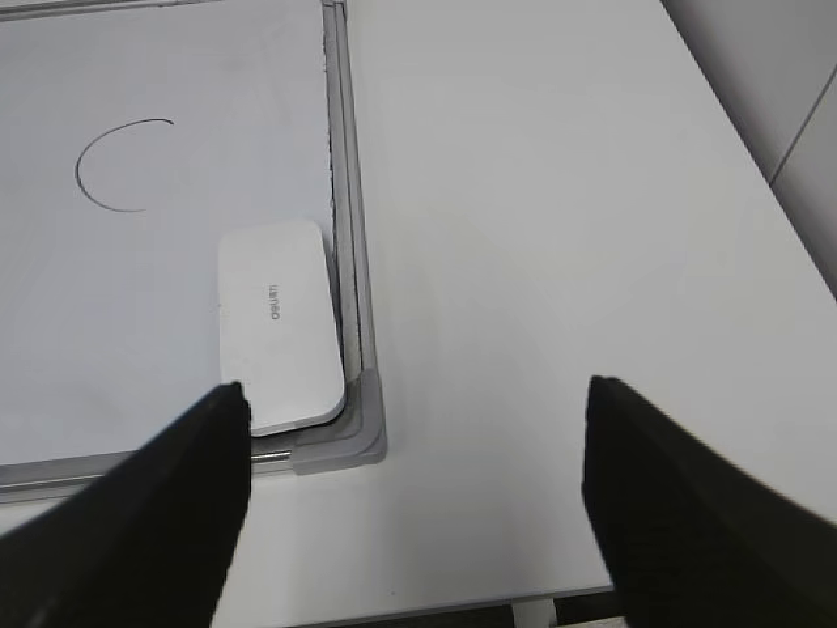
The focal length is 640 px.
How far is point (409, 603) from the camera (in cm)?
26.1
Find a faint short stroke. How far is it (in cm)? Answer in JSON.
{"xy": [80, 182], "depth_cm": 42.1}
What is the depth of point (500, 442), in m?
0.303
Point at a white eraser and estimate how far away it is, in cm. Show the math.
Location: (280, 346)
Endpoints: (220, 337), (333, 319)
Size in pixels = √((333 - 220)² + (337 - 319)²) = 114 px
True size ≈ 5.6 cm
Depth = focal length × true size / size in pixels = 640 × 5.6 / 114 = 31.4 cm
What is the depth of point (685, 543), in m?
0.080
